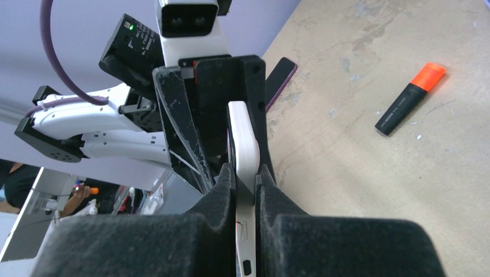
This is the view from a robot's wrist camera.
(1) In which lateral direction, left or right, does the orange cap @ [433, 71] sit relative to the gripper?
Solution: right
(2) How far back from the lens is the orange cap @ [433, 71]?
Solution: roughly 31.7 centimeters
